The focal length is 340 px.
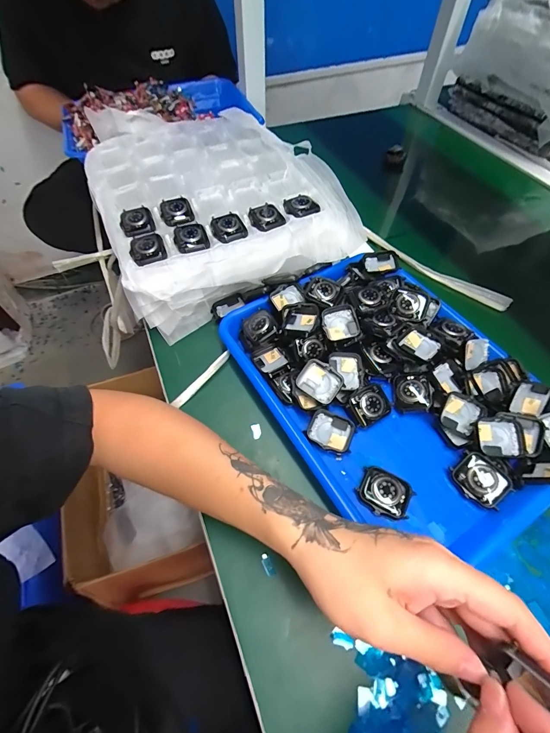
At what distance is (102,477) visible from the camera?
988 millimetres

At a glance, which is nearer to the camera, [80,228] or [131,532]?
[80,228]

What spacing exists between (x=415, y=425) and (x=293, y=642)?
21.8 cm

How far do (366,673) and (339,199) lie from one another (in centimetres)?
47.7

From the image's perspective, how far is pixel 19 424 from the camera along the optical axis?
258mm

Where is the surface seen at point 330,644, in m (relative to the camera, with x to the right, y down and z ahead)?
(0.042, 0.212, 0.257)

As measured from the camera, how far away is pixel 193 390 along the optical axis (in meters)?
0.37

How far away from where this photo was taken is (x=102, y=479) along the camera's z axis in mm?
984

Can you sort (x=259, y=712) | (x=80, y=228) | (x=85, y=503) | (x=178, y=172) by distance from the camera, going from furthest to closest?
(x=85, y=503) > (x=80, y=228) > (x=178, y=172) > (x=259, y=712)

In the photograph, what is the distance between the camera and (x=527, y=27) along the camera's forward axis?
0.57 metres

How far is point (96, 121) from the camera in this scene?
0.56 meters

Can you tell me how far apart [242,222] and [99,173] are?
248 mm

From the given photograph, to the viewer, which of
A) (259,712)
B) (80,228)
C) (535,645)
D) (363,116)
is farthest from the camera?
(363,116)

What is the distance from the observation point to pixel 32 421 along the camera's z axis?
0.27 metres

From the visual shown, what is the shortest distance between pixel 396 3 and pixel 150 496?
1.83 meters

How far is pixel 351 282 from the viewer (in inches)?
16.44

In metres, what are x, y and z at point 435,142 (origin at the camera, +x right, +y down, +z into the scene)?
(0.382, -0.532, 0.801)

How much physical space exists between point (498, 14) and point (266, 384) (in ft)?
2.59

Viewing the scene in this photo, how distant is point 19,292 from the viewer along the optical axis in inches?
54.97

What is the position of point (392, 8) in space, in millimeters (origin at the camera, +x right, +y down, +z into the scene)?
(416, -1271, 1199)

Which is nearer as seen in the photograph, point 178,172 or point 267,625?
point 267,625

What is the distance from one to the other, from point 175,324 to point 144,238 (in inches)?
4.19

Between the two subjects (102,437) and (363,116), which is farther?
(363,116)
